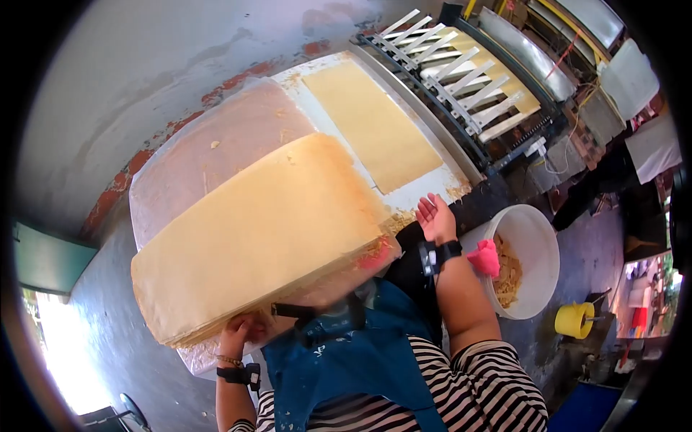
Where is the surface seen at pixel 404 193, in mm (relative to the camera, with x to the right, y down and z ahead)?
(184, -83, 719)

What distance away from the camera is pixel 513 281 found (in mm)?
849

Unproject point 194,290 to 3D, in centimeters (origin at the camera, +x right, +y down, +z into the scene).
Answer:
(-34.3, 16.1, 38.4)

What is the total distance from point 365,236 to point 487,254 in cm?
45.5

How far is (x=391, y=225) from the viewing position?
0.682m

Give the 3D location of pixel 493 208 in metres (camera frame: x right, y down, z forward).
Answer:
(0.870, -0.057, 1.135)

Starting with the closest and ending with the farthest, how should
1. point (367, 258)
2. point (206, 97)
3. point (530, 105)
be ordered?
1. point (367, 258)
2. point (530, 105)
3. point (206, 97)

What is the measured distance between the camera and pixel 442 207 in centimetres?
48.3

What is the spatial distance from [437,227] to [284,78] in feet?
3.044

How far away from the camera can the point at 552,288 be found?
2.010 feet

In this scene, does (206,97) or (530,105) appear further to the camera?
(206,97)

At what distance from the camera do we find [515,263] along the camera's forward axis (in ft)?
2.912

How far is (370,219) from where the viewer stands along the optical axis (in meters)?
0.445

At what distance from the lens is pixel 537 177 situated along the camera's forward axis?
875 millimetres

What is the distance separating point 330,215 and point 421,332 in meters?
0.315

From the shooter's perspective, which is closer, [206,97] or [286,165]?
[286,165]

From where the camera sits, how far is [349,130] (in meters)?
0.768

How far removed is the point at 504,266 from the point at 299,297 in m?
0.958

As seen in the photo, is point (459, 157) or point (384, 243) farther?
point (459, 157)

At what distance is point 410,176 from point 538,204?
1068mm

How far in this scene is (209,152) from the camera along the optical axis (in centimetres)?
58.8

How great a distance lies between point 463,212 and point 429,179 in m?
0.502

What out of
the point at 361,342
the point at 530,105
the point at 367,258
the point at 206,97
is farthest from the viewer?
the point at 206,97
